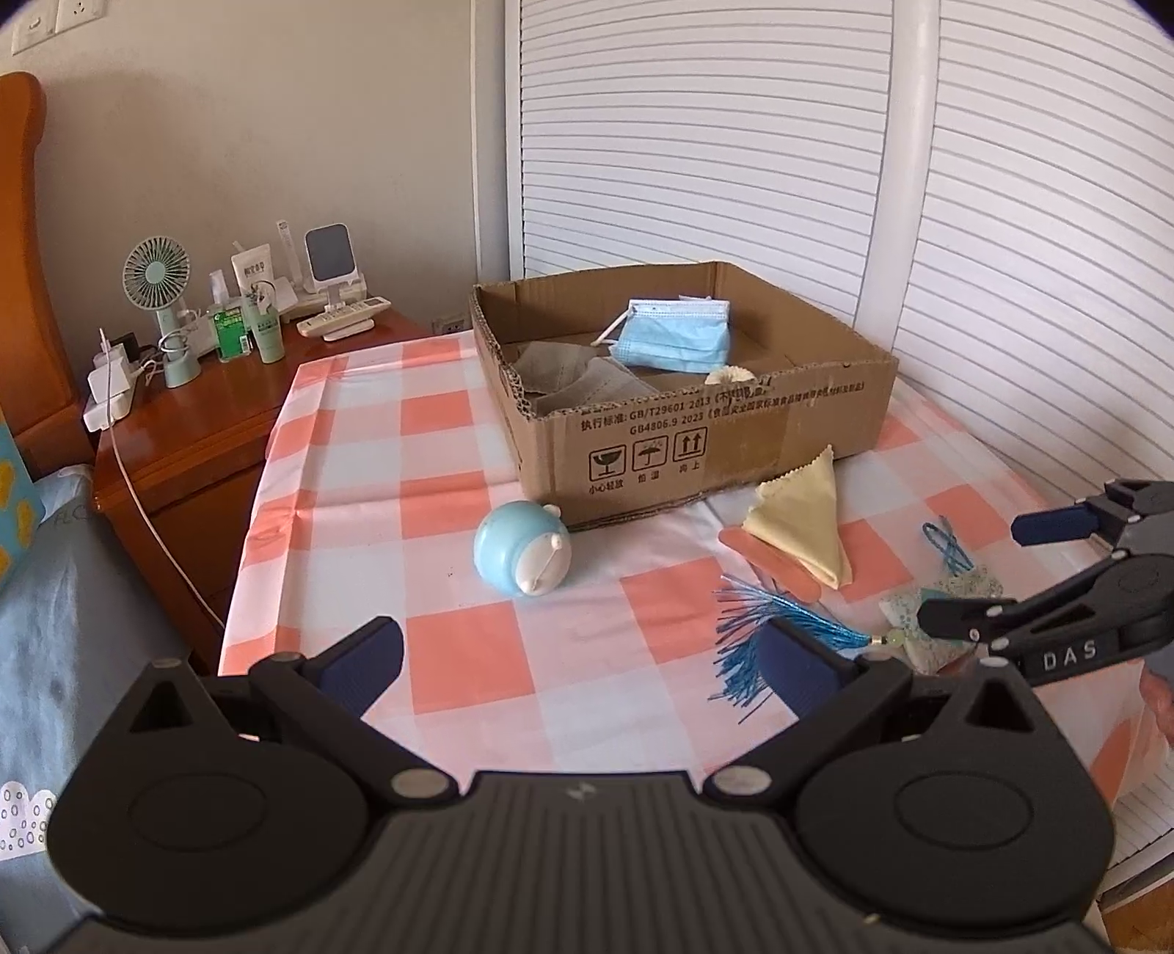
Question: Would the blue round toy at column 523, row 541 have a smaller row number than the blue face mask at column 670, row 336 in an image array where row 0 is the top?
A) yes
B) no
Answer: B)

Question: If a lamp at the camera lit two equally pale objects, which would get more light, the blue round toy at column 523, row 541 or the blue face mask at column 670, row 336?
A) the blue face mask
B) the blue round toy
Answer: B)

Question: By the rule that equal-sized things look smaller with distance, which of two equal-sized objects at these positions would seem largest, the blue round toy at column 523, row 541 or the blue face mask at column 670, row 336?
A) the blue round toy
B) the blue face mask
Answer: A)

